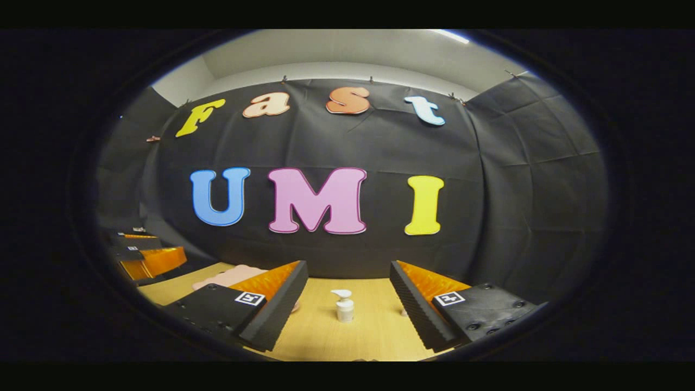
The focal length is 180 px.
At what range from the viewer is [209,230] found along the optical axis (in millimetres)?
599

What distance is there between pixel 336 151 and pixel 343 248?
43.3cm

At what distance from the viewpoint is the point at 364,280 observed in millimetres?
711

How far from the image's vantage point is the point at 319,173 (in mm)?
644

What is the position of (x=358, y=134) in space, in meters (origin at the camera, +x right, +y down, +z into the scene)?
(0.041, -0.309, 0.673)

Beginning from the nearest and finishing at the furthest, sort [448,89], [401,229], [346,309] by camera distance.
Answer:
1. [346,309]
2. [401,229]
3. [448,89]

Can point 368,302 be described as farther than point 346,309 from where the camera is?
Yes

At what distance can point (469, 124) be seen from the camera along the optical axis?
74.6cm

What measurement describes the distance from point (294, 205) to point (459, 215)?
0.708 metres

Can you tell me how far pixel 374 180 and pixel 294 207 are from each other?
329 millimetres

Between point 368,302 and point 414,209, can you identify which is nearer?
point 368,302

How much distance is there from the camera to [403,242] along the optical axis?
64.3 centimetres

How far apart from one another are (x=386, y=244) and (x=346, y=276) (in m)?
0.236

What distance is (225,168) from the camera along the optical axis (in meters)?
0.614

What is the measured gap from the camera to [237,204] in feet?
2.001

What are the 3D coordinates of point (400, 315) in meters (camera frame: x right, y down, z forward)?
(0.169, 0.426, 0.417)

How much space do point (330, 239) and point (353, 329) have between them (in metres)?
0.382

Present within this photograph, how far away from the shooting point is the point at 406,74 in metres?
0.955

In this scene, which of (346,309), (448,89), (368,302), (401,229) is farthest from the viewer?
(448,89)

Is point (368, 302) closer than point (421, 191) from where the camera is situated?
Yes

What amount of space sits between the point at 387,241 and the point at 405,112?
687mm

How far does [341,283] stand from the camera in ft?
2.261

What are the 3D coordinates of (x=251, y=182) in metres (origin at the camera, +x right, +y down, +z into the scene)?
(-0.399, -0.083, 0.626)
